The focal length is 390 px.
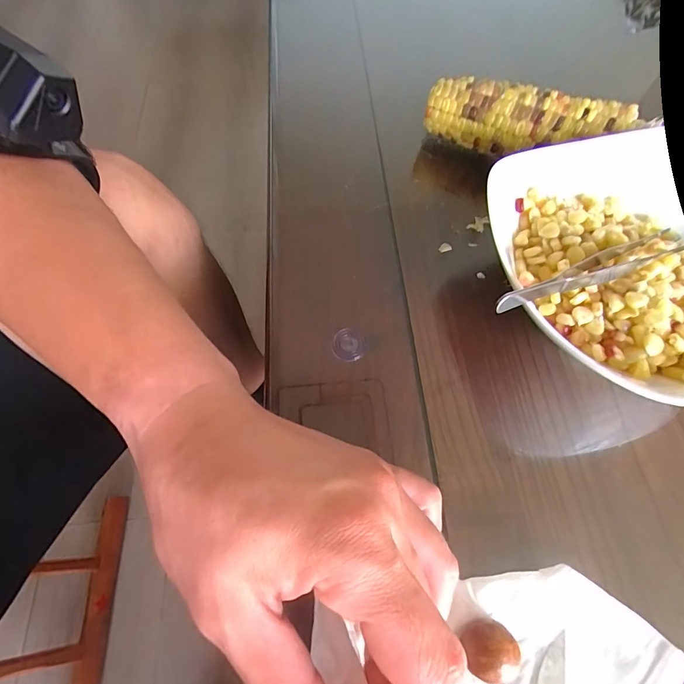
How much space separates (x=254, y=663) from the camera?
12.5cm

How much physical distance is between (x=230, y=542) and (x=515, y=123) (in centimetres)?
32.3

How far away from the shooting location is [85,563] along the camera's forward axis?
1.875 ft

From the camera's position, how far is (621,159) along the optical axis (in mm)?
268

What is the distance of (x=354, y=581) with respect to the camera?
0.369ft

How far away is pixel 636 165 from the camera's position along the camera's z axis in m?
0.269

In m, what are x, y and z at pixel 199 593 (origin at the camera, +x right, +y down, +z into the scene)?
(-0.046, 0.080, 0.124)

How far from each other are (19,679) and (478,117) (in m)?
0.866

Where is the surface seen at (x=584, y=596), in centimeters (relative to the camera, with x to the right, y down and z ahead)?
(11.1, 11.7, 17.9)

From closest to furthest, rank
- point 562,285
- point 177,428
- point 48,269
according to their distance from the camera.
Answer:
point 177,428 < point 48,269 < point 562,285

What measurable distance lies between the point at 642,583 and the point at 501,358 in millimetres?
134

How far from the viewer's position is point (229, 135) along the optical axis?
0.990 m

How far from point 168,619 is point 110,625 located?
0.082m

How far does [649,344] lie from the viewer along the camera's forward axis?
207mm

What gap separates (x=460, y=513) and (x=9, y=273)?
0.243 meters

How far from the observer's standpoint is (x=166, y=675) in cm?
57.8

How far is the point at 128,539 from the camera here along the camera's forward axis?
639 mm

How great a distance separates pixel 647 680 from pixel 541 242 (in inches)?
8.72

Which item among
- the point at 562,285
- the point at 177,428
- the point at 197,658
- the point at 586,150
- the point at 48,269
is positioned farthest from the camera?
the point at 197,658

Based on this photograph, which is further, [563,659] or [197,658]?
[197,658]

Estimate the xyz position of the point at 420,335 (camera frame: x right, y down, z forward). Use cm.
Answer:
(5.2, -0.4, 25.9)

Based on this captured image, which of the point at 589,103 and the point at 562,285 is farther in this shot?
the point at 589,103

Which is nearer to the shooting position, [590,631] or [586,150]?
[590,631]
